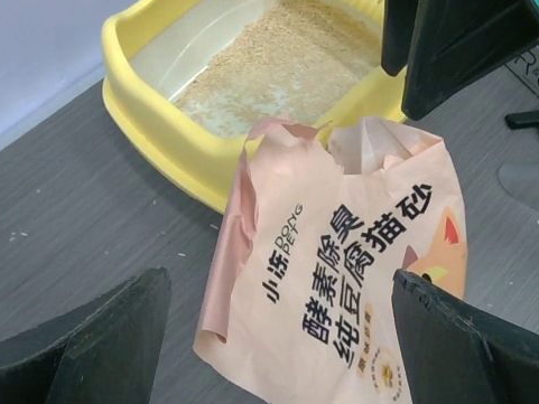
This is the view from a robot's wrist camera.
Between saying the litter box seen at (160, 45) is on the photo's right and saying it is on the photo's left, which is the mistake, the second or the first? the first
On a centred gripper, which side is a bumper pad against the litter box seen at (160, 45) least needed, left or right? right
